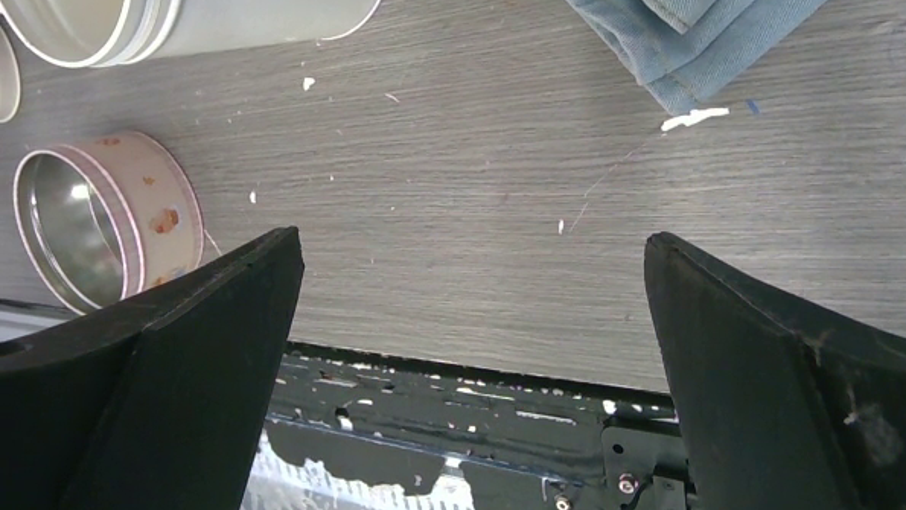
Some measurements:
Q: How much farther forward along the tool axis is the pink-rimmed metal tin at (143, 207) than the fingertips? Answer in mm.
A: About 171 millimetres.
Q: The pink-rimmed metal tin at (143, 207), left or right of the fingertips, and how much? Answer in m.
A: 0.239 metres to the left or so.
